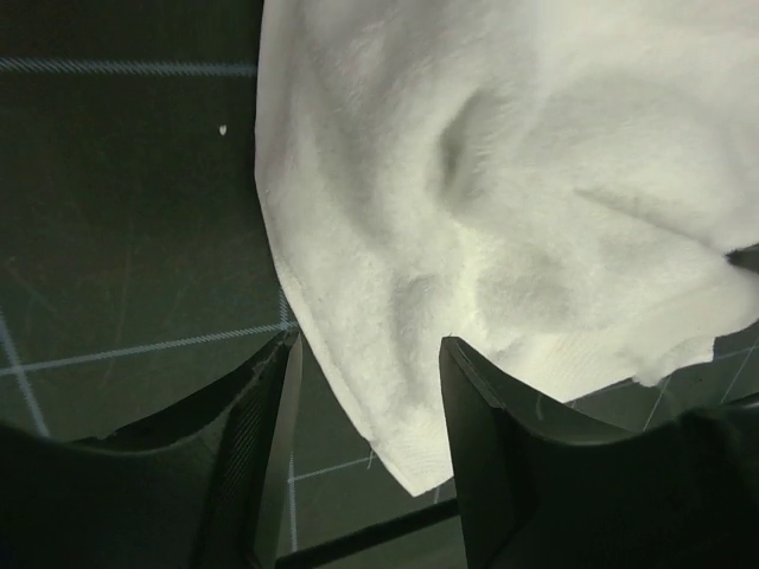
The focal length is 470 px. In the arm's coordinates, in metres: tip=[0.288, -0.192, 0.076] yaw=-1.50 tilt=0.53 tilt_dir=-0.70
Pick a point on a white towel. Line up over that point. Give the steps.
White towel: pixel (515, 177)
Going straight down, the gripper lands at: (314, 263)
Gap right in the image ≈ 0.076 m
Gap up in the image ≈ 0.038 m
Image right, in the arm's axes = (cos(yaw), sin(yaw)) = (cos(-1.50), sin(-1.50)) = (0.071, -0.997)
Image up, in the arm's axes = (-sin(yaw), cos(yaw)) = (0.997, 0.071)
Move = gap right × image right + gap up × image up = 0.076 × (0.071, -0.997) + 0.038 × (0.997, 0.071) = (0.043, -0.073) m
New position = tip + move = (0.288, -0.192) + (0.043, -0.073) = (0.331, -0.265) m
Distance to move = √(0.043² + (-0.073)²) = 0.085 m
Lined up already (within 0.02 m)? 0.085 ≥ 0.02, so no
